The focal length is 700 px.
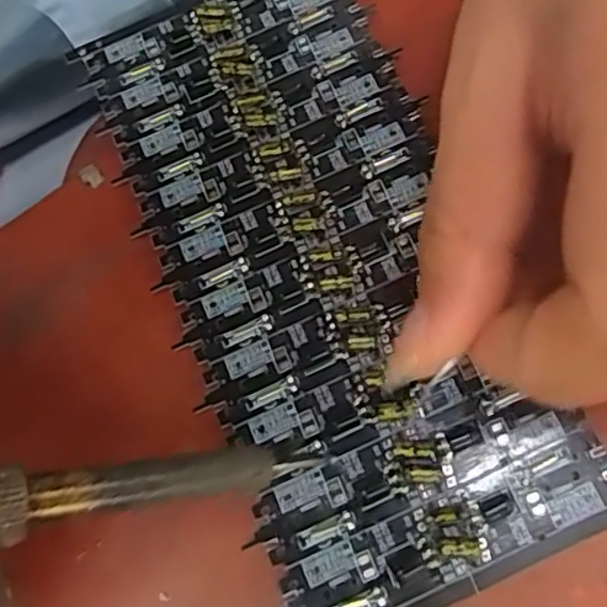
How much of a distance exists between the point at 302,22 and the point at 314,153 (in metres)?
0.040

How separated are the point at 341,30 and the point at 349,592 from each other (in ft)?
0.451

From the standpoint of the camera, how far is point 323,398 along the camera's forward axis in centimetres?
16.0

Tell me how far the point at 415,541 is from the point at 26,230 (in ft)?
0.410

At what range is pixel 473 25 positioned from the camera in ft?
0.415

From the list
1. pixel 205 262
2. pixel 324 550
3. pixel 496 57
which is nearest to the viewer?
pixel 496 57

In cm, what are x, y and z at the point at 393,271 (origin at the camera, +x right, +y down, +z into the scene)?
(2.2, -0.8, 16.5)

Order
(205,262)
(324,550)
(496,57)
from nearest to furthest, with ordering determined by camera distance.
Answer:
(496,57) < (324,550) < (205,262)

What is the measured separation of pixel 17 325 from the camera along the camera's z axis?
17.9 centimetres

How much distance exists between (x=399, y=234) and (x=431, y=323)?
4.9 centimetres

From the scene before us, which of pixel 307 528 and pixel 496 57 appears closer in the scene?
pixel 496 57

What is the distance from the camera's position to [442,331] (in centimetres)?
12.2

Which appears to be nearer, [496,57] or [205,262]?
[496,57]

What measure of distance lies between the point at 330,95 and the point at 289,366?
0.071 metres

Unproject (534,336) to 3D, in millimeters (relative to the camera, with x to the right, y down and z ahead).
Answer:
(34, 5, 102)

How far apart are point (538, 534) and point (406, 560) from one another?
0.028 m

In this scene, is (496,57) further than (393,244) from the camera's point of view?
No

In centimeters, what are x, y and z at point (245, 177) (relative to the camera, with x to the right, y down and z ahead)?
(-1.5, -3.2, 17.7)

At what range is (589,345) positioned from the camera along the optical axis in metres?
0.091

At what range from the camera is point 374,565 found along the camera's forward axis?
0.150m

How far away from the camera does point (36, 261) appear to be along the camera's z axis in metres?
0.184

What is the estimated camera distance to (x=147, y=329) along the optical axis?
174mm

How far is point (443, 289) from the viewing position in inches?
4.81
